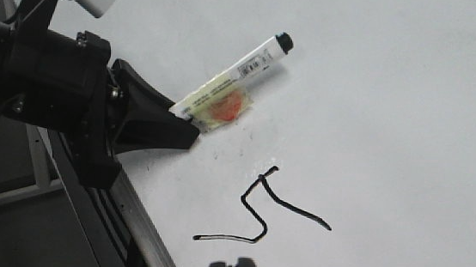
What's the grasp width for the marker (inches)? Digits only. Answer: 0.6
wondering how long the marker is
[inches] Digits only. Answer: 4.2
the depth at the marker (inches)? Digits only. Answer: 12.3
